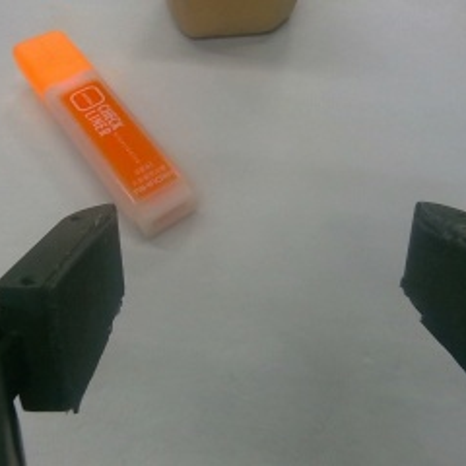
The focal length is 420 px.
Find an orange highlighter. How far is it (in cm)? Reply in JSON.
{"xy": [144, 181], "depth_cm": 15.1}
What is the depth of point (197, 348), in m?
0.133
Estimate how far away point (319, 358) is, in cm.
13.0
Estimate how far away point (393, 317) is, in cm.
13.7
